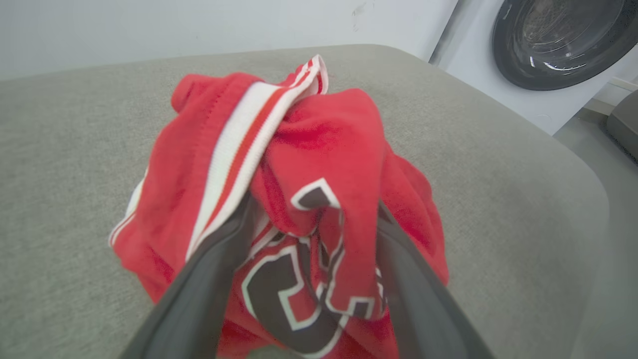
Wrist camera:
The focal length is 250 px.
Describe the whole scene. A crumpled red piece of fabric with white stripes and dark, white-edged markings sits on a grey surface with a rounded edge. Two blurry dark gripper fingers reach in from the bottom of the view. A white appliance with a round dark door is partly visible at the top right.
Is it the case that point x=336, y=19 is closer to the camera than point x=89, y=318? no
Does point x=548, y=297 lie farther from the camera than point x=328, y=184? yes
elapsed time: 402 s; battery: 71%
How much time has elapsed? The elapsed time is 402 s.
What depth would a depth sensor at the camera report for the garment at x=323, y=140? 0.089 m
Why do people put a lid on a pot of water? A lid traps heat and steam, so the water boils faster.
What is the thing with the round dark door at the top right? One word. Washer
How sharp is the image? Slightly soft and hazy
